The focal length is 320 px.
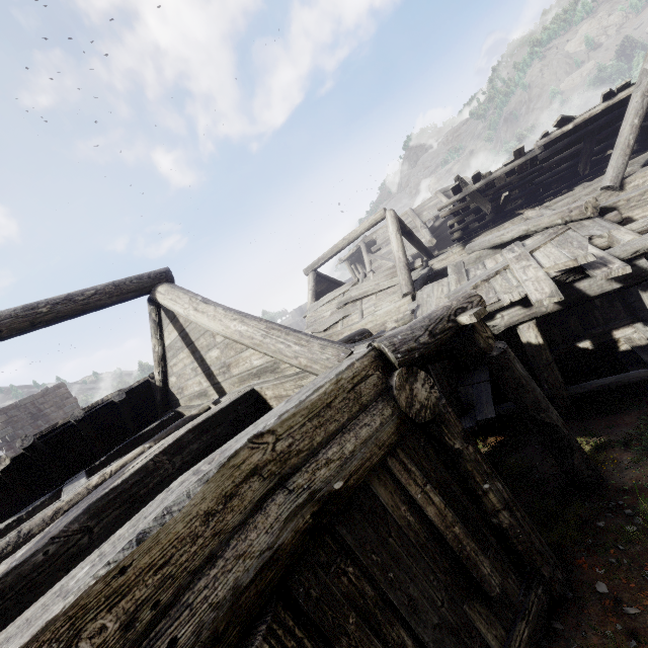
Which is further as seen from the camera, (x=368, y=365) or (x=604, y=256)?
(x=604, y=256)

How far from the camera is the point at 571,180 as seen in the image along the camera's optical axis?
1424 cm

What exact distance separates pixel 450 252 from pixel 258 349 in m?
13.7

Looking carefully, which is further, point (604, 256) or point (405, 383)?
point (604, 256)

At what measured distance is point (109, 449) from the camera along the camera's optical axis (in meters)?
8.88

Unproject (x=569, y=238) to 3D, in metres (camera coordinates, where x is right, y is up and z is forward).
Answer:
(5.71, 1.99, 7.53)

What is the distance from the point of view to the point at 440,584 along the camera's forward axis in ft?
9.10

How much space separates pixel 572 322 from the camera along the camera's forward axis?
8.84m

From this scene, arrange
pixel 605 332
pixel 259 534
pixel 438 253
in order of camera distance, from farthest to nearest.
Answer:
pixel 438 253 → pixel 605 332 → pixel 259 534

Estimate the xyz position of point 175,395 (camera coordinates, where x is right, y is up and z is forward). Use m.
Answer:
(-3.80, -1.83, 8.30)

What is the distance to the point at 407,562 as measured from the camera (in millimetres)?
2666

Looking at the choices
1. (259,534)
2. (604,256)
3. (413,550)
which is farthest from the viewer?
(604,256)

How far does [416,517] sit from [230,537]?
1.68 meters

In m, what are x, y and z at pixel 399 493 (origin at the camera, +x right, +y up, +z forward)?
(0.66, -1.48, 2.83)

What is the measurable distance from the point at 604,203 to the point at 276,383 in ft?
30.6

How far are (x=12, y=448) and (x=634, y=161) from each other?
109ft

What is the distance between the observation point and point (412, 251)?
22.4m

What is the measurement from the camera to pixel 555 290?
6227mm

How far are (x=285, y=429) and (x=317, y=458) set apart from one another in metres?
0.34

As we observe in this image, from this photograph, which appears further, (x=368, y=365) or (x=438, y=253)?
(x=438, y=253)

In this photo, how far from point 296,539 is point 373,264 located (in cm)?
2348

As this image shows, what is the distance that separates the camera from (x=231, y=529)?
202 cm

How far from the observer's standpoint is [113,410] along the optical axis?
809 centimetres
